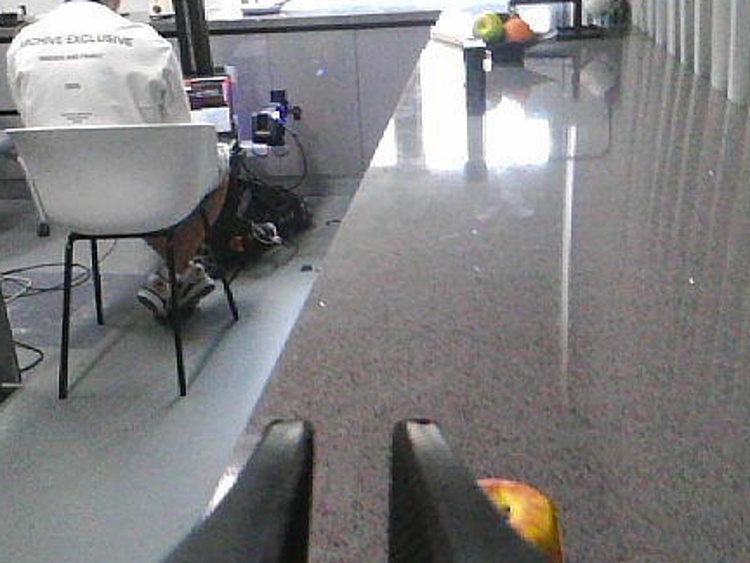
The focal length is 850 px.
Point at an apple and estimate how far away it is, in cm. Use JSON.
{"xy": [533, 515], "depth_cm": 46.1}
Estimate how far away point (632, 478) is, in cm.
59.3
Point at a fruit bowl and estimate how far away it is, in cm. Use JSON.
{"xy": [502, 32], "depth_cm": 227.4}
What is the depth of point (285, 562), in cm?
8.5
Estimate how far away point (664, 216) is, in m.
1.090
